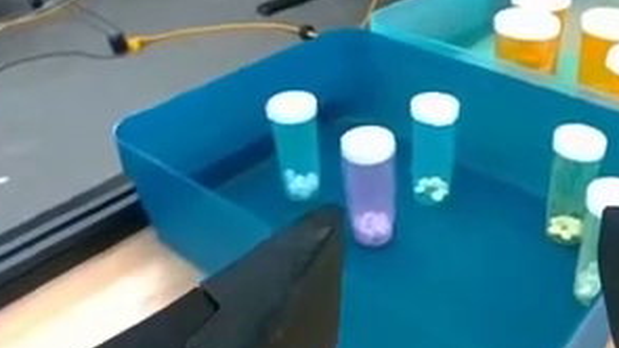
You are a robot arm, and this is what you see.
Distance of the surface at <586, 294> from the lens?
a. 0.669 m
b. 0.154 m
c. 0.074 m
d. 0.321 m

d. 0.321 m

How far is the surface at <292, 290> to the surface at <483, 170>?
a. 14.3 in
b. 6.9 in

a. 14.3 in

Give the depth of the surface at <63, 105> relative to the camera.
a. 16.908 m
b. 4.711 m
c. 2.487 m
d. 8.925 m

c. 2.487 m

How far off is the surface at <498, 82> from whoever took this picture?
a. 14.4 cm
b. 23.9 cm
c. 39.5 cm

c. 39.5 cm

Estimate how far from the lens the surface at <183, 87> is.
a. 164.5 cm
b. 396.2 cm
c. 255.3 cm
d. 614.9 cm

c. 255.3 cm

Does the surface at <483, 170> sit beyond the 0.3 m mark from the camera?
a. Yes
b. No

a. Yes

